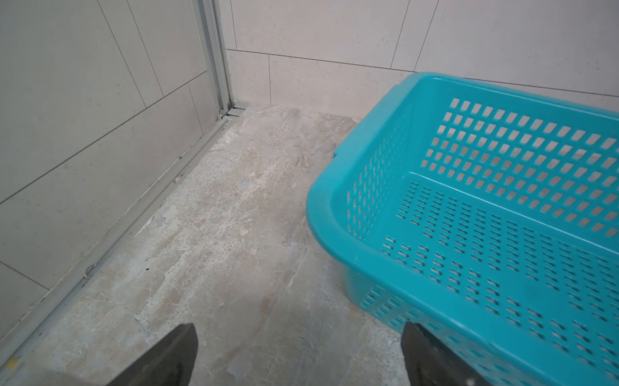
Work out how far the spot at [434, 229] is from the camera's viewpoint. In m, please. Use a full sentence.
From the viewpoint of this photo, the spot at [434, 229] is 0.244 m away.
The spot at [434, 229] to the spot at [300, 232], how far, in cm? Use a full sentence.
A string stretched from the spot at [434, 229] to the spot at [300, 232] would measure 14.8 cm.
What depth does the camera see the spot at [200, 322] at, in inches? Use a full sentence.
From where the picture was taken, the spot at [200, 322] is about 6.5 in away.
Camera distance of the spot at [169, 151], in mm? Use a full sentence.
Seen from the camera, the spot at [169, 151] lies at a depth of 329 mm.
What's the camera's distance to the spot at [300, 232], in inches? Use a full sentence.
The z-distance from the camera to the spot at [300, 232] is 8.8 in.
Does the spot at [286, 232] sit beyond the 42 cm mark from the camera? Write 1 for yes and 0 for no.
0
